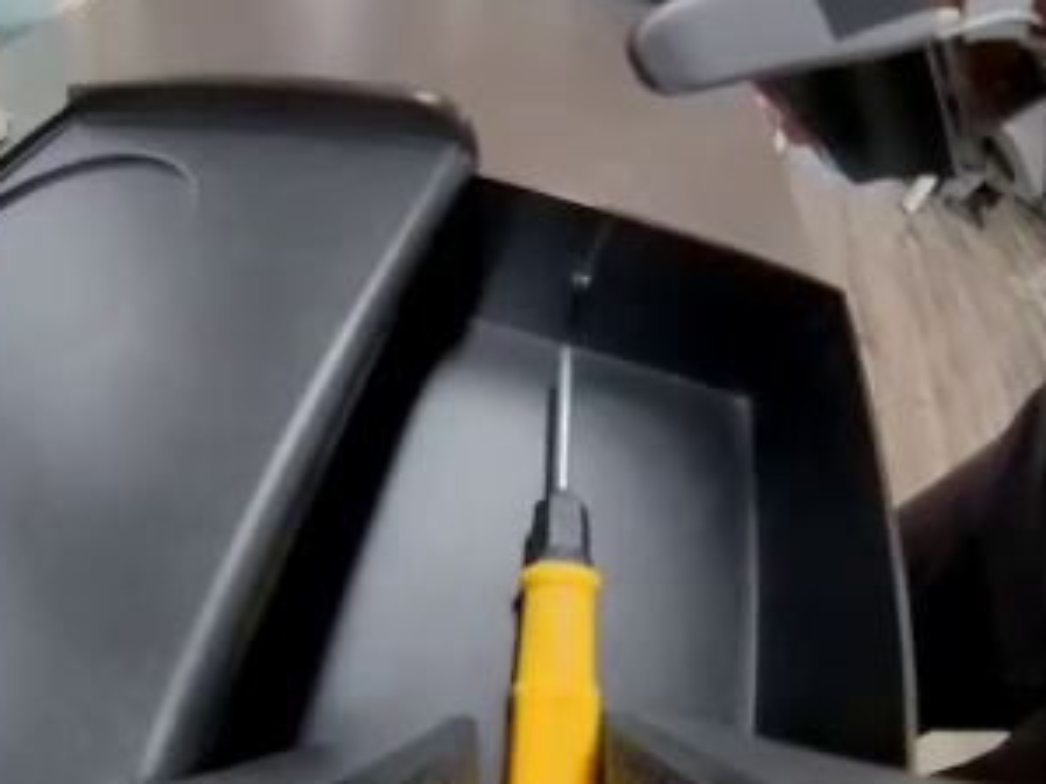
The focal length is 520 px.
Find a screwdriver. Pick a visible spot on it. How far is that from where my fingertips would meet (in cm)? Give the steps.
Where the fingertips would meet: at (549, 715), depth ≈ 11.0 cm
Screwdriver: at (550, 729), depth ≈ 11.4 cm
Forward = object depth − fingertip depth = 11.4 − 11.0 = 0.4 cm
Right of the fingertips ≈ 0.1 cm
Down from the fingertips ≈ 0.6 cm
Straight-line distance = √(forward² + right² + down²) = √(0.4² + 0.1² + 0.6²) = 0.7 cm
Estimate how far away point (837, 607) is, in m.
0.110
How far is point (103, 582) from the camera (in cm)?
6.3
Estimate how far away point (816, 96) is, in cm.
12.5
